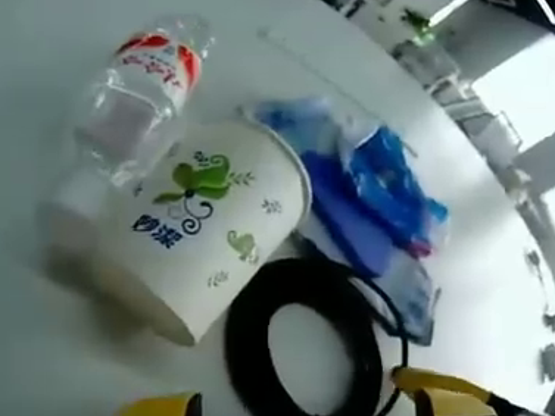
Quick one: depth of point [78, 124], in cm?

approx. 15.5 cm

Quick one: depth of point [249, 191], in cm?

approx. 11.5 cm

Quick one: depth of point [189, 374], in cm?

approx. 12.1 cm

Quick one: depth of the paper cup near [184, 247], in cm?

approx. 9.4 cm

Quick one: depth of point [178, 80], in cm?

approx. 14.3 cm

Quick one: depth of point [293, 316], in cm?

approx. 17.0 cm

